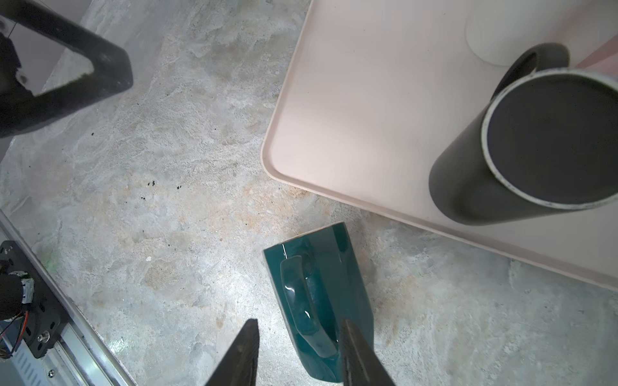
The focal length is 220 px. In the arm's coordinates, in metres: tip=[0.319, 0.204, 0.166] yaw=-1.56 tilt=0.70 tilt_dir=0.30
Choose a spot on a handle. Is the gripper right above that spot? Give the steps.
Handle: pixel (548, 55)
Spot straight below the gripper: (334, 282)
Gap right in the image ≈ 0.156 m
Gap up in the image ≈ 0.152 m
Image right, in the arm's axes = (cos(yaw), sin(yaw)) = (cos(-1.56), sin(-1.56)) = (0.011, -1.000)
Image up, in the arm's axes = (-sin(yaw), cos(yaw)) = (1.000, 0.011)
Move = gap right · image right + gap up · image up = 0.156 · (0.011, -1.000) + 0.152 · (1.000, 0.011) = (0.154, -0.154) m
Target = tip + move = (0.319, 0.204) + (0.154, -0.154) = (0.473, 0.050) m
Distance to move = √(0.154² + (-0.154)²) = 0.218 m
Lined up (within 0.02 m)? 0.218 ≥ 0.02, so no
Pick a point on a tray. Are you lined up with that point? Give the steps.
Tray: pixel (387, 85)
Spot straight below the gripper: (334, 282)
Gap right in the image ≈ 0.070 m
Gap up in the image ≈ 0.217 m
Image right, in the arm's axes = (cos(yaw), sin(yaw)) = (cos(-1.56), sin(-1.56)) = (0.011, -1.000)
Image up, in the arm's axes = (-sin(yaw), cos(yaw)) = (1.000, 0.011)
Move = gap right · image right + gap up · image up = 0.070 · (0.011, -1.000) + 0.217 · (1.000, 0.011) = (0.218, -0.068) m
Target = tip + move = (0.319, 0.204) + (0.218, -0.068) = (0.537, 0.136) m
Distance to move = √(0.218² + (-0.068)²) = 0.228 m
Lined up (within 0.02 m)? 0.228 ≥ 0.02, so no
